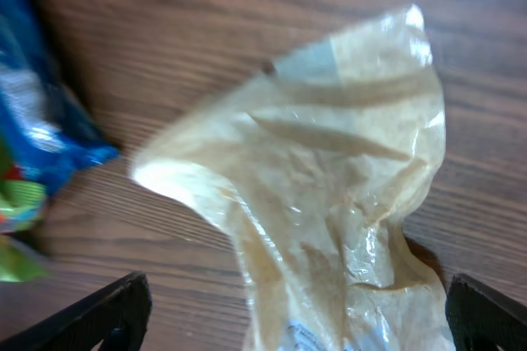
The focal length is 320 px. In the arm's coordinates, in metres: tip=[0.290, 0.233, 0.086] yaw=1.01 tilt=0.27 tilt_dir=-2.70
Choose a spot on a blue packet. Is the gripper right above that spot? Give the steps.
Blue packet: at (51, 136)
Going straight down, the gripper lands at: (333, 195)
Offset right in the image: about -0.158 m
Offset up in the image: about 0.031 m
Image right, in the arm's axes = (cos(yaw), sin(yaw)) = (cos(1.01), sin(1.01)) = (0.532, 0.847)
Image up, in the arm's axes = (-sin(yaw), cos(yaw)) = (-0.847, 0.532)
Move = offset right * image right + offset up * image up = -0.158 * (0.532, 0.847) + 0.031 * (-0.847, 0.532) = (-0.110, -0.117) m
Target = tip + move = (0.290, 0.233) + (-0.110, -0.117) = (0.180, 0.116) m
Distance to move = sqrt((-0.110)^2 + (-0.117)^2) = 0.161 m
Lined up (within 0.02 m)? 0.161 >= 0.02, so no
